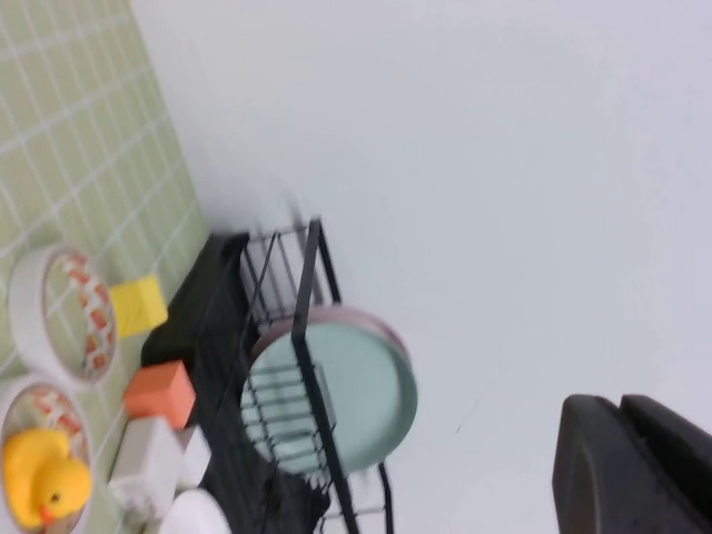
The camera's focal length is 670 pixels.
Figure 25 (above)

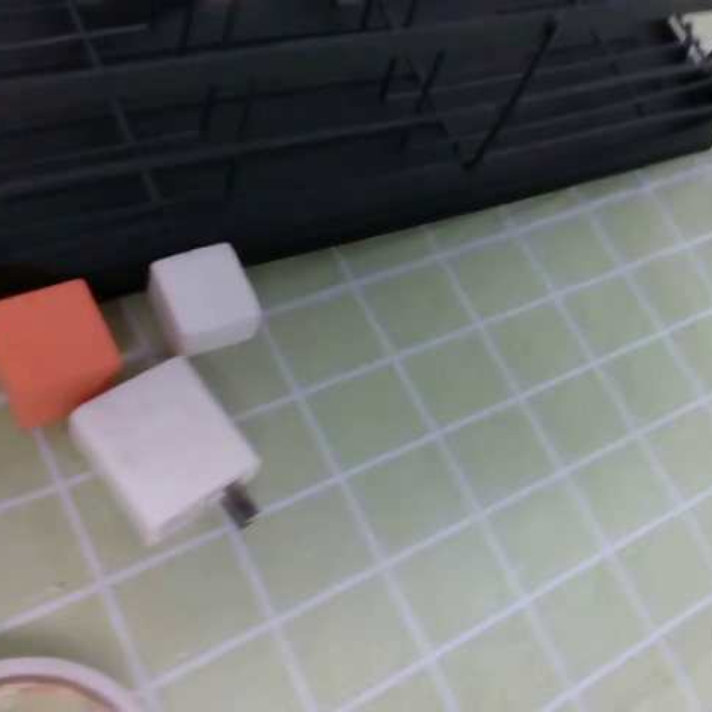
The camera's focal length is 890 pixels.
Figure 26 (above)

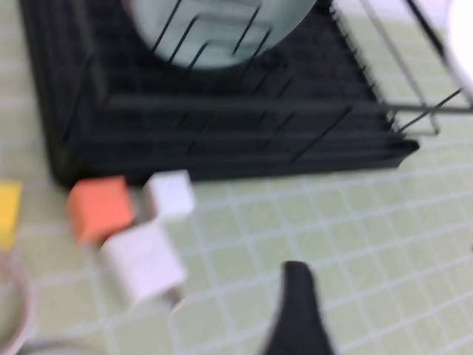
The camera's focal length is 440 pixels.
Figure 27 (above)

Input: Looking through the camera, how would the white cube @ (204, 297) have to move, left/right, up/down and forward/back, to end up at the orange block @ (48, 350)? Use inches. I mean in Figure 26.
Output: 1.7 inches to the left, then 0.9 inches down, then 1.5 inches back
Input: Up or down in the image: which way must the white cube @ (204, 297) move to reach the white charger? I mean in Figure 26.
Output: down
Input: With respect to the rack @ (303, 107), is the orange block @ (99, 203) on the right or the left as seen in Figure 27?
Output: left
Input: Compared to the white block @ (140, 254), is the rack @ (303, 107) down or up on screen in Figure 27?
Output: up
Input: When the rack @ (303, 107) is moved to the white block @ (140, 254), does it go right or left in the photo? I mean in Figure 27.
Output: left
